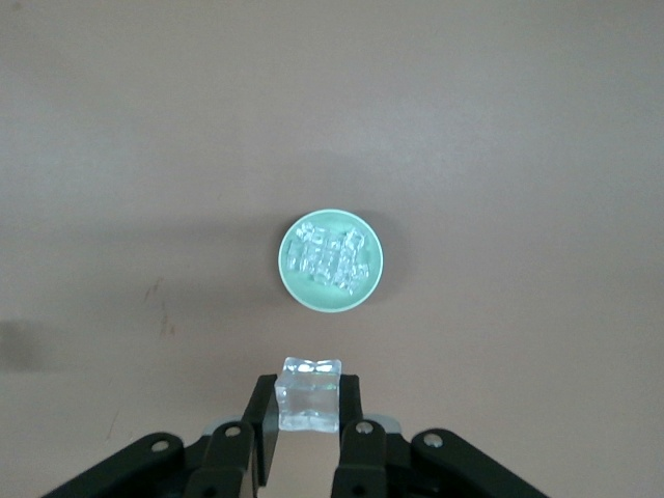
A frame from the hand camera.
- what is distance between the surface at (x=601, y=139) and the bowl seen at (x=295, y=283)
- 17.9 inches
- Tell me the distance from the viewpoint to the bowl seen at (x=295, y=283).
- 21.2 inches
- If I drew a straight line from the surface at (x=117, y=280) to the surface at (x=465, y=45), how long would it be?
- 22.9 inches
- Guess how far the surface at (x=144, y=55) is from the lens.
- 20.8 inches
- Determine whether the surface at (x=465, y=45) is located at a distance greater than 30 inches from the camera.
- No
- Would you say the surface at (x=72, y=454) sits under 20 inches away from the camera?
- No
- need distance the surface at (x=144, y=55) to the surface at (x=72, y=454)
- 24.4 inches
